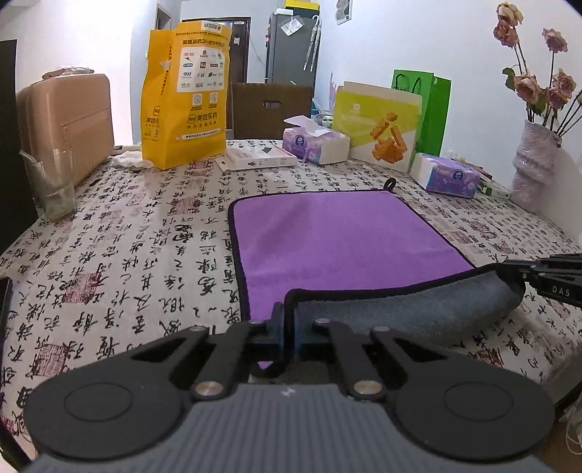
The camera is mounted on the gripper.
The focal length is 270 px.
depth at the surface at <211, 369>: 0.065 meters
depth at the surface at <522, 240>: 0.383 meters
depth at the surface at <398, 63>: 1.238 meters
